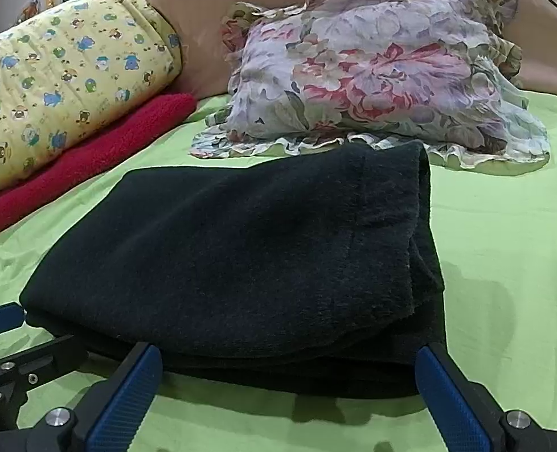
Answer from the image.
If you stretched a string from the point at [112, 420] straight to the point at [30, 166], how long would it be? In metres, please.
Close to 0.542 m.
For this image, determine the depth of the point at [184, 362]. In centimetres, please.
It's 15.7 cm away.
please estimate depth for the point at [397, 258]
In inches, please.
Looks like 5.2 in.
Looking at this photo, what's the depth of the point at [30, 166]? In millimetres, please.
It's 455 mm away.
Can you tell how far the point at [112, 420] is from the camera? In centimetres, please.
Roughly 7.4 cm from the viewpoint.
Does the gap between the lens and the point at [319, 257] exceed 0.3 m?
Nope.
